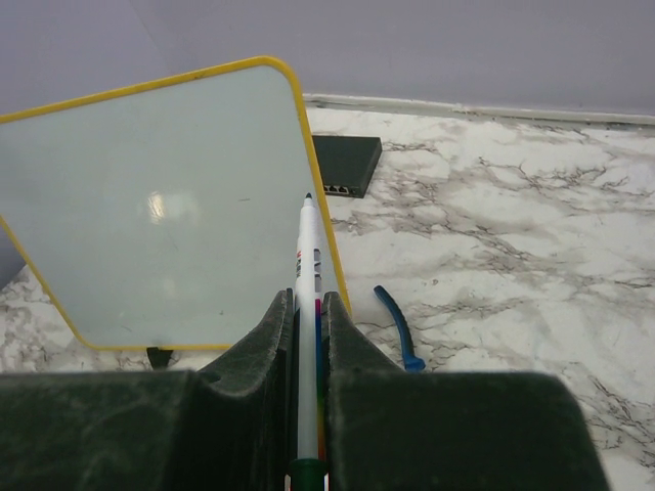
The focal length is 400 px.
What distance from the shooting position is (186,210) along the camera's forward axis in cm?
36.3

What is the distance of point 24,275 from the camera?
2.142 feet

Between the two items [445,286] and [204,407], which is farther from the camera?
[445,286]

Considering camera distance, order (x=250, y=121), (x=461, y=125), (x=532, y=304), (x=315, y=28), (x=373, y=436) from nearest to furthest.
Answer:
(x=373, y=436) < (x=250, y=121) < (x=532, y=304) < (x=461, y=125) < (x=315, y=28)

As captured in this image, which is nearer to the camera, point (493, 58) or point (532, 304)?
point (532, 304)

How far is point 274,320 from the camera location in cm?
11.4

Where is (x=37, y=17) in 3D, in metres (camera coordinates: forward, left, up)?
(0.647, 0.478, 0.376)

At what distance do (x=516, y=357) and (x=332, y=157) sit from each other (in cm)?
36.1

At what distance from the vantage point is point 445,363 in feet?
1.297

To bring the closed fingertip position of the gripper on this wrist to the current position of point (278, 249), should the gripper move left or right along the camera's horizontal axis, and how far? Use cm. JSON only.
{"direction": "left", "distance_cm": 4.1}

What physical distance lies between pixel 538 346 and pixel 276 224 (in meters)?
0.274

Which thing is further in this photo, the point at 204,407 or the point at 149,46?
the point at 149,46

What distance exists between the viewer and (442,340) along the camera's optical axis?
1.347ft

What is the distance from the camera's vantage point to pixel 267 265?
379mm

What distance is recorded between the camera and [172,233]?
0.380 m

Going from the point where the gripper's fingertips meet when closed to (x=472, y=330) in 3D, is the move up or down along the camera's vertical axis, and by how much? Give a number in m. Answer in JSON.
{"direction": "down", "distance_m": 0.064}

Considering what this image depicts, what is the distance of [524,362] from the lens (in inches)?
14.82

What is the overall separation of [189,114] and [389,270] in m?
0.276

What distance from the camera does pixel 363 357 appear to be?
0.286 feet

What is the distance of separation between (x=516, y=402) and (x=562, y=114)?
63.7cm

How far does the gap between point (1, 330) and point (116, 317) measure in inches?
11.00

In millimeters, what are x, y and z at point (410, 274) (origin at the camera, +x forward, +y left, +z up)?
(466, -93, -30)

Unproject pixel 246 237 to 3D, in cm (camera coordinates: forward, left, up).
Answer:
(36.7, 7.7, 1.0)

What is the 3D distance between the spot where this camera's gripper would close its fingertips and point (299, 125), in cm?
19.3

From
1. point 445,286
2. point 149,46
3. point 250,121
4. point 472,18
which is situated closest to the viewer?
point 250,121

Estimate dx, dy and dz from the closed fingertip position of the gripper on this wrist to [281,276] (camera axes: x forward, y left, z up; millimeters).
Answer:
(234, 41, -7)

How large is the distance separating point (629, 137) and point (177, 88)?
53.4 centimetres
